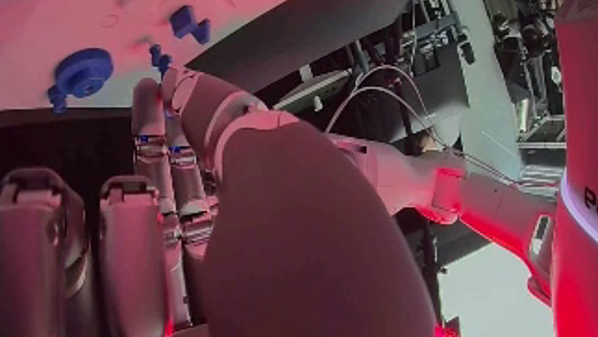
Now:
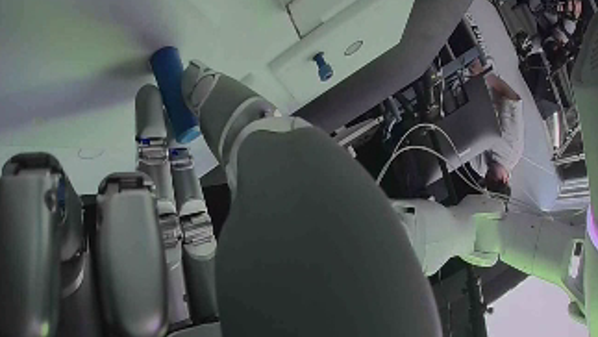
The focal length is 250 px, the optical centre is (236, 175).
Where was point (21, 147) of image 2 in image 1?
out of view
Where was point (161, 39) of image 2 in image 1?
out of view
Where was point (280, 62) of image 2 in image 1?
out of view
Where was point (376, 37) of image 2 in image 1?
out of view
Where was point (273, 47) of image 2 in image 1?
out of view
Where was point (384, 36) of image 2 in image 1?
out of view
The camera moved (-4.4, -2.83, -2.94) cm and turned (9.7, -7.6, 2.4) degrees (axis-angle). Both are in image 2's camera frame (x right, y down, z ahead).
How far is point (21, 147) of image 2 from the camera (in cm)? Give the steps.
In image 1: out of view, so can't triangulate
Depth: about 13.0 cm
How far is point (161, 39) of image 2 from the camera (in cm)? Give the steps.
In image 1: out of view, so can't triangulate
Depth: about 12.3 cm
